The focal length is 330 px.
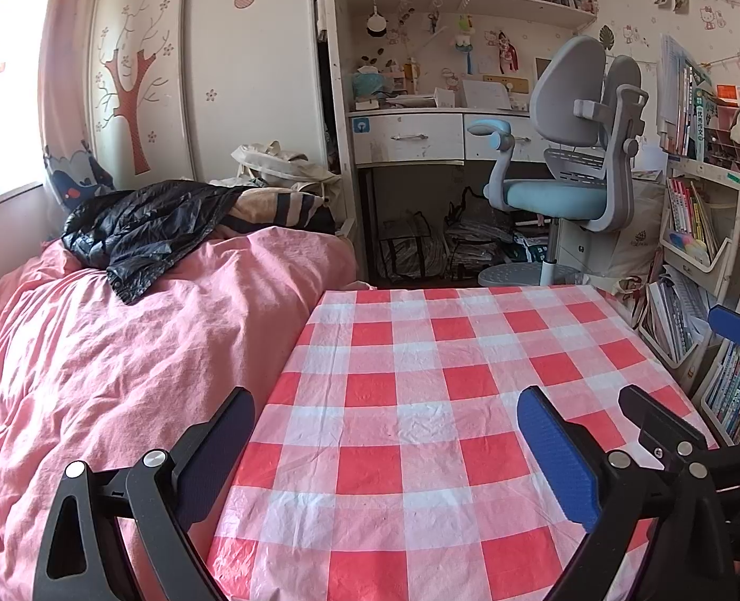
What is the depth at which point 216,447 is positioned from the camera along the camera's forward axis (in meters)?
0.081

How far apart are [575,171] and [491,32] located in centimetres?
117.4

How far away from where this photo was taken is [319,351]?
1.385ft

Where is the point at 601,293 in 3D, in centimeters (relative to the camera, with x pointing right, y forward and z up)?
(42.3, 49.4, 1.3)

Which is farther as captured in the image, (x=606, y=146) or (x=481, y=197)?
(x=481, y=197)

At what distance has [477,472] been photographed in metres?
0.244

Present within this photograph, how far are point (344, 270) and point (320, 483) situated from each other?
48.6cm

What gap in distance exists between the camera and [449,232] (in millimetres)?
1509

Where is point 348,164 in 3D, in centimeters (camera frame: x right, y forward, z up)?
(-7.7, 106.7, 47.1)

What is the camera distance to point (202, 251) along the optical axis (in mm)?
583

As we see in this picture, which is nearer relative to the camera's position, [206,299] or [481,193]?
[206,299]

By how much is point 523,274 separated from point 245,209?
3.109 ft

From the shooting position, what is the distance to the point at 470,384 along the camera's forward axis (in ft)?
1.134

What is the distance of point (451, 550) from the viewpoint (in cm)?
18.2

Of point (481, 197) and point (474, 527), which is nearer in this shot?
point (474, 527)

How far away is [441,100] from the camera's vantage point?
1.026 meters

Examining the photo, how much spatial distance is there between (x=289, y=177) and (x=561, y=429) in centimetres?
102.8

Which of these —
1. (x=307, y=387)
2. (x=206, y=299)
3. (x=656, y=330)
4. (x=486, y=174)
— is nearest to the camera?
(x=307, y=387)

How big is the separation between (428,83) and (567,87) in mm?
1030

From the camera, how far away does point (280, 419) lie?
319 mm

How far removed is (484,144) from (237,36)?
104.7 centimetres

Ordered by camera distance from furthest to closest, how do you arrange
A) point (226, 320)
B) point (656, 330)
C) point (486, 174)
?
point (486, 174) > point (656, 330) > point (226, 320)

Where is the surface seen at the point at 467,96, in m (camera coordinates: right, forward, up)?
(0.467, 1.326, 1.000)
